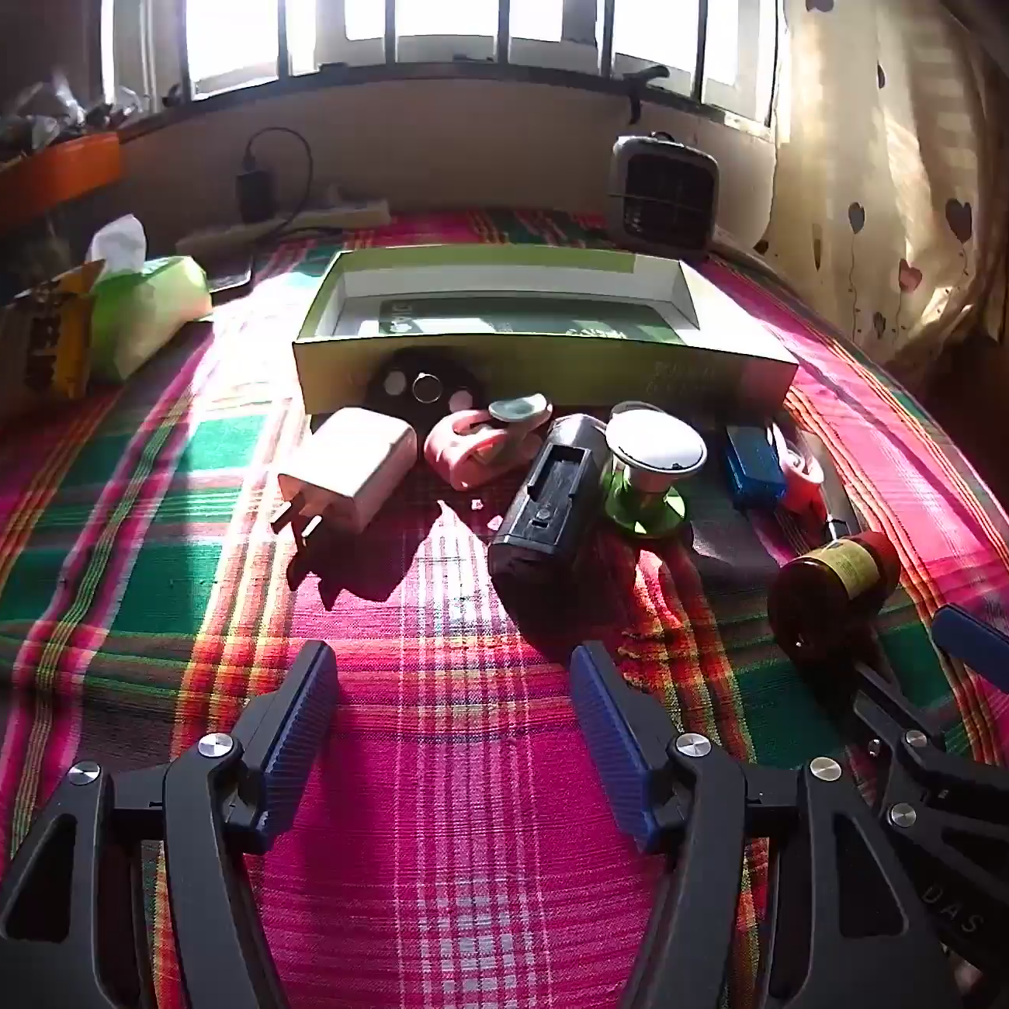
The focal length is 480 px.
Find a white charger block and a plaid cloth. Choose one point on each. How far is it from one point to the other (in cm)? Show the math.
White charger block: pixel (339, 478), depth: about 14.4 cm
Plaid cloth: pixel (89, 594), depth: about 13.6 cm
Offset across the image: about 10.4 cm
Depth offset = 14.4 - 13.6 = 0.8 cm
Total distance = sqrt(offset across the image^2 + depth offset^2) = sqrt(10.4^2 + 0.8^2) = 10.4 cm
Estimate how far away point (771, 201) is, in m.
0.434
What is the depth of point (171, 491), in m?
0.170
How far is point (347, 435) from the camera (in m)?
0.158
